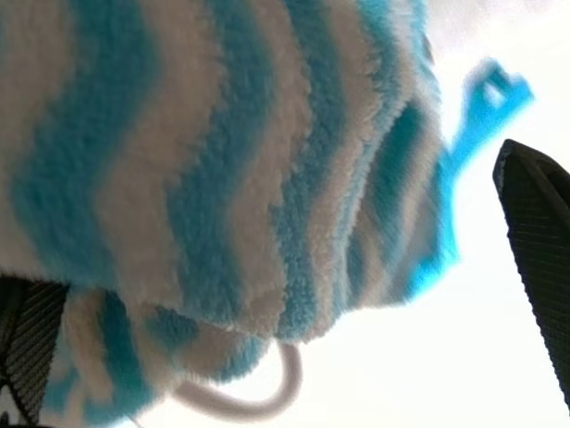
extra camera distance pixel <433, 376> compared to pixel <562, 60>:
4 centimeters.
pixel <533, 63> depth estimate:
23 centimeters.
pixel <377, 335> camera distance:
26 centimeters.
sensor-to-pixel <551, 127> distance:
23 centimeters.
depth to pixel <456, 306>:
25 centimeters.
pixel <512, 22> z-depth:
22 centimeters.
